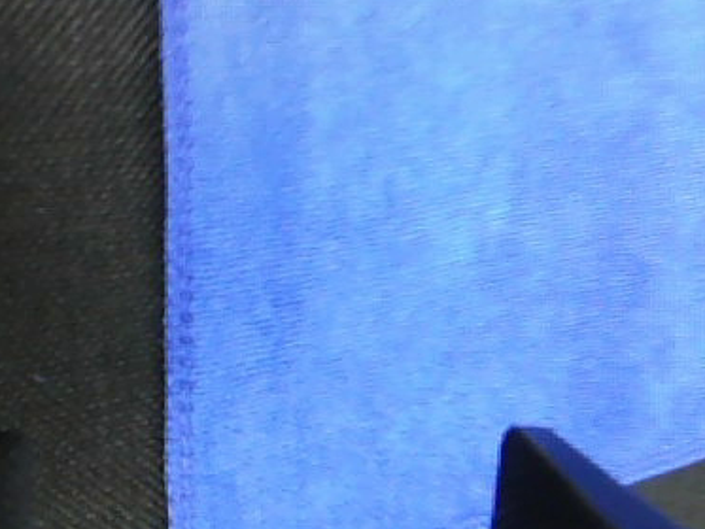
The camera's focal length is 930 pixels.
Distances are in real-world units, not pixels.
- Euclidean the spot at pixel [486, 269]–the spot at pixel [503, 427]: 0.04 m
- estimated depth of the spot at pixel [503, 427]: 0.22 m
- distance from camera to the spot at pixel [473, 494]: 0.22 m
